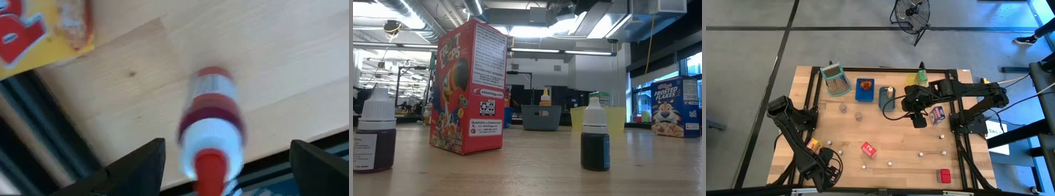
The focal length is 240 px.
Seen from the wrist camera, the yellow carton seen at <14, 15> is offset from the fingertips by 93 mm left.
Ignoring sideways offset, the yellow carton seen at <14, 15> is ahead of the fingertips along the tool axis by 16 mm.
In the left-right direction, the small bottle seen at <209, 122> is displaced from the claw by 8 mm left.
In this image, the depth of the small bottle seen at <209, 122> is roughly 100 mm.
